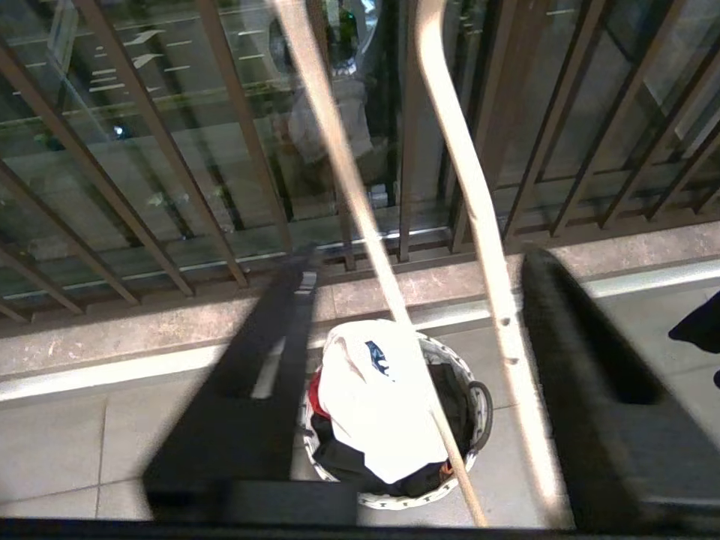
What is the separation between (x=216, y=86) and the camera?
665 millimetres

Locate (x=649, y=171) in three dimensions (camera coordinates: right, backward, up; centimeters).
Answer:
(61.6, -101.2, 20.9)

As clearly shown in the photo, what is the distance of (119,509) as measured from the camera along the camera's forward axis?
1207 mm

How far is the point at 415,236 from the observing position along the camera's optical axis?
1.111 m

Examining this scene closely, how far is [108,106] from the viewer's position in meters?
0.664

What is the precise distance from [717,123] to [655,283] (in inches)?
22.21

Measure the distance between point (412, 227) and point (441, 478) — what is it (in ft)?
1.695

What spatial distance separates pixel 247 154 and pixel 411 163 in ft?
0.940

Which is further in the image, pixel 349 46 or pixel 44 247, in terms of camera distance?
pixel 44 247

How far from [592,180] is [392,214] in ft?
1.377

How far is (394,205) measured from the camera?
1002 mm

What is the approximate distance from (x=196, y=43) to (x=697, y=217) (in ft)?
3.967

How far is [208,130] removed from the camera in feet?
2.408

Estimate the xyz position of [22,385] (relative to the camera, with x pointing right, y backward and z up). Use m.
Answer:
(-0.870, -1.291, -0.298)

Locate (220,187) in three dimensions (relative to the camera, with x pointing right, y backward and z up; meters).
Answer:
(-0.237, -0.854, 0.143)

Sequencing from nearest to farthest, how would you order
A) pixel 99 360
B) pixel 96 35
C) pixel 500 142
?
1. pixel 96 35
2. pixel 500 142
3. pixel 99 360

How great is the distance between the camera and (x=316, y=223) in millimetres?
1010

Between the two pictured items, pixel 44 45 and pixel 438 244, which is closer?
pixel 44 45

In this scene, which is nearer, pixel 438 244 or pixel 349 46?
pixel 349 46

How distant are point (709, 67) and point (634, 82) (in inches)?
4.97

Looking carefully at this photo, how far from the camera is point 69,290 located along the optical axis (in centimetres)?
107.7

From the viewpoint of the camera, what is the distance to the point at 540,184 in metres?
0.976

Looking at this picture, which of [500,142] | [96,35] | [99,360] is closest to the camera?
[96,35]
